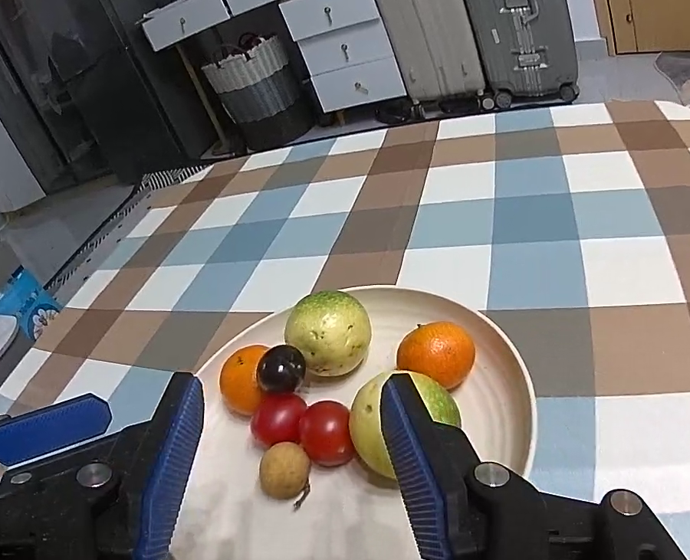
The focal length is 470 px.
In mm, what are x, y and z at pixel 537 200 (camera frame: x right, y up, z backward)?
(156, 63, -355)

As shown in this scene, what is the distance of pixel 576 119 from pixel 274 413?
42.3 centimetres

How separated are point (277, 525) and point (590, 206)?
12.16 inches

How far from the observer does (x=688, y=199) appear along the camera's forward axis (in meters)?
0.294

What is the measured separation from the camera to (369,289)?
0.957ft

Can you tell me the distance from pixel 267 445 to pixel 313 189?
0.314 metres

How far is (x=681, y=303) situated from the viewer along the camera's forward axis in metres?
0.233

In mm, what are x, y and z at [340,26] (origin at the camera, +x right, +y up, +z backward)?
(5, 921, -1539)

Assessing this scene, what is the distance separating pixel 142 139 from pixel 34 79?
0.855m

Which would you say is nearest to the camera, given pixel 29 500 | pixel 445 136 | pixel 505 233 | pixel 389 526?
pixel 29 500

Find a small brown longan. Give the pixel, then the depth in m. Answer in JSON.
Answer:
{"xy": [285, 471], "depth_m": 0.209}

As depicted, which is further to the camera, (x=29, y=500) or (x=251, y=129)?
(x=251, y=129)

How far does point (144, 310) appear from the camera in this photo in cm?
40.7

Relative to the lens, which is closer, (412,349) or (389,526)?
(389,526)

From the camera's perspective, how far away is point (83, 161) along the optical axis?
2352mm

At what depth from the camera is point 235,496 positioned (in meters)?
0.228

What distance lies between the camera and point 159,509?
74 mm

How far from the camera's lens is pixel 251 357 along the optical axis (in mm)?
262
